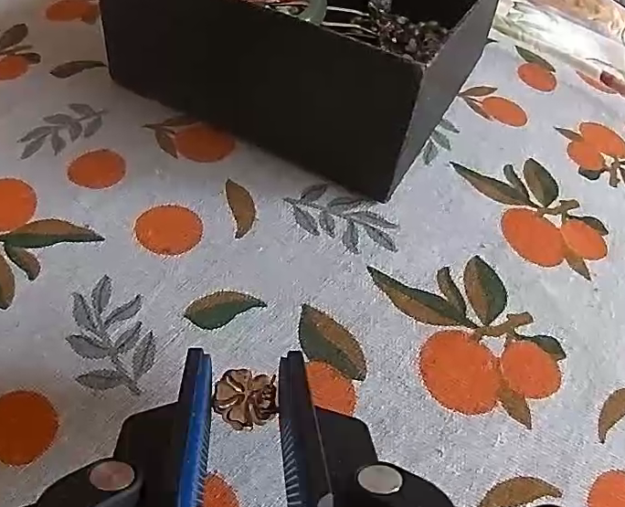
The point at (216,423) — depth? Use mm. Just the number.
135
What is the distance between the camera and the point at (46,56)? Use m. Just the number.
0.225
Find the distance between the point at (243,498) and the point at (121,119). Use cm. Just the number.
14.6
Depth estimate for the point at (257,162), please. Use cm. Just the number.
19.5
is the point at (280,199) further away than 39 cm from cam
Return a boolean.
False
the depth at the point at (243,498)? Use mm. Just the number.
124
